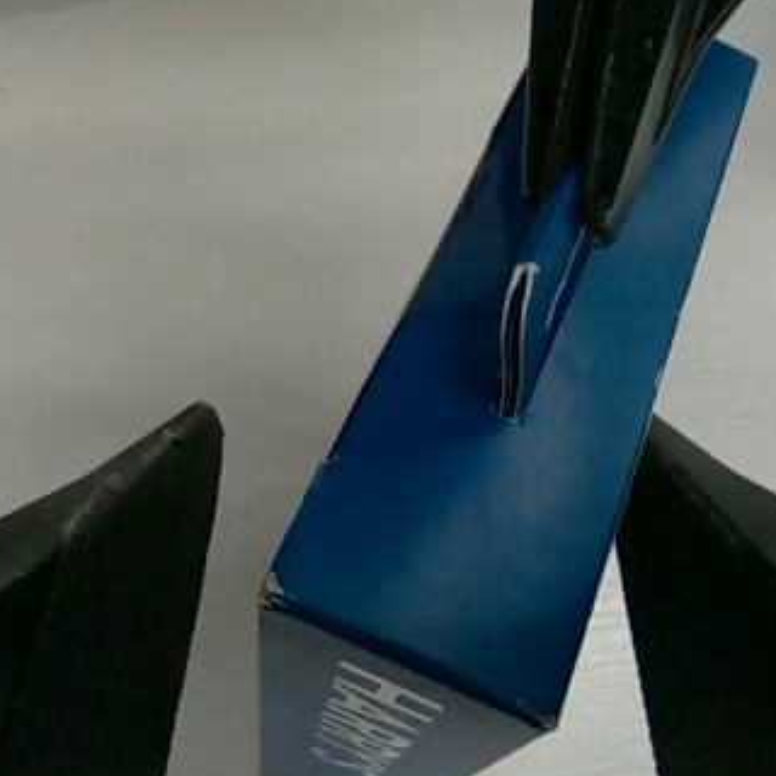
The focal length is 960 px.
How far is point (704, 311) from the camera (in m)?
0.356
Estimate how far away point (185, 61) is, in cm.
40.4
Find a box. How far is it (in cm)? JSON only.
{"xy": [430, 590], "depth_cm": 10.0}
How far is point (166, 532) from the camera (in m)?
0.117
